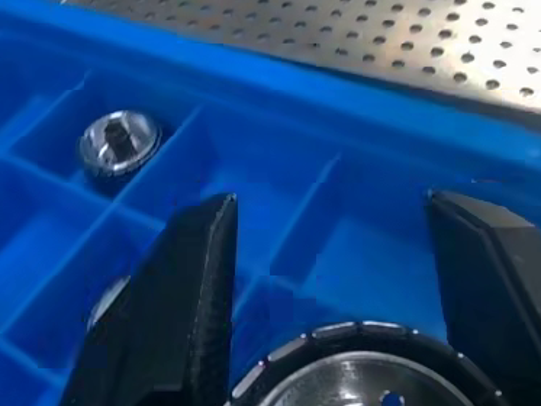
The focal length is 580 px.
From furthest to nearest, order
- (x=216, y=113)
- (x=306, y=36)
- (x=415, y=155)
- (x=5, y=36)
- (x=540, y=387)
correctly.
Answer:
(x=306, y=36), (x=5, y=36), (x=216, y=113), (x=415, y=155), (x=540, y=387)

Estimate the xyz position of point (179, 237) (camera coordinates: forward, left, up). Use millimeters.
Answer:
(85, 14, -5)

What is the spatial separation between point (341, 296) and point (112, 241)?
7.3 centimetres

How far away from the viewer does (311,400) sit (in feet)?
0.245

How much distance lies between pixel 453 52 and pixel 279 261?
166mm

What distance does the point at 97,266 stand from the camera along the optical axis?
179 mm

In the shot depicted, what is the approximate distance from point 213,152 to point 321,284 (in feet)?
0.210

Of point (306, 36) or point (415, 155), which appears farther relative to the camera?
point (306, 36)

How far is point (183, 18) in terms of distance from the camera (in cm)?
32.1

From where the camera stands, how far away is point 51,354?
0.171 metres

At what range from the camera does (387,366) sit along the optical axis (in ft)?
0.248

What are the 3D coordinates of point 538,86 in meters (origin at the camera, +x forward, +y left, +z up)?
(0.254, -0.121, 0.053)

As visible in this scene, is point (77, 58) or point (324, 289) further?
point (77, 58)

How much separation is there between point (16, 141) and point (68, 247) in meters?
0.043

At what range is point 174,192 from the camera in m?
0.200

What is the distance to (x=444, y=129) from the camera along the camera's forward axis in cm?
15.4

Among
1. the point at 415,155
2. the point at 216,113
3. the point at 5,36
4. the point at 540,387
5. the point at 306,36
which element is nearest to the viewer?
the point at 540,387

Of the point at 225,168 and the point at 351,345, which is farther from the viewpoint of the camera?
the point at 225,168

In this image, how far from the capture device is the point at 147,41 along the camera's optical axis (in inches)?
7.80

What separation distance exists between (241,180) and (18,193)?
82 millimetres

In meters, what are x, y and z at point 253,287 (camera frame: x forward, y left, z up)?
(0.155, 0.005, -0.023)

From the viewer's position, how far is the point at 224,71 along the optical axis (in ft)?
0.600

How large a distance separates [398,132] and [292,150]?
4.0 cm
